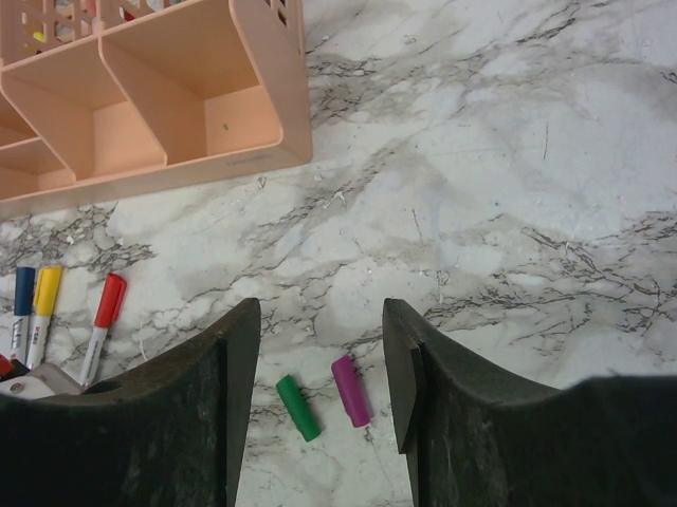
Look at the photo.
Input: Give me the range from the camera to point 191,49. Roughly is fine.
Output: 24 centimetres.
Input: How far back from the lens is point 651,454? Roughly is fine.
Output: 3 centimetres.
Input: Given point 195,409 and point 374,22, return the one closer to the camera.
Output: Point 195,409.
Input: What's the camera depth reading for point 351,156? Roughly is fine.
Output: 26 centimetres.
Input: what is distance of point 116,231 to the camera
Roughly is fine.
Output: 33 centimetres.
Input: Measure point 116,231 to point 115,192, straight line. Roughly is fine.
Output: 4 centimetres.
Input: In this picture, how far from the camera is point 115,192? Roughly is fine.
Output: 31 centimetres.
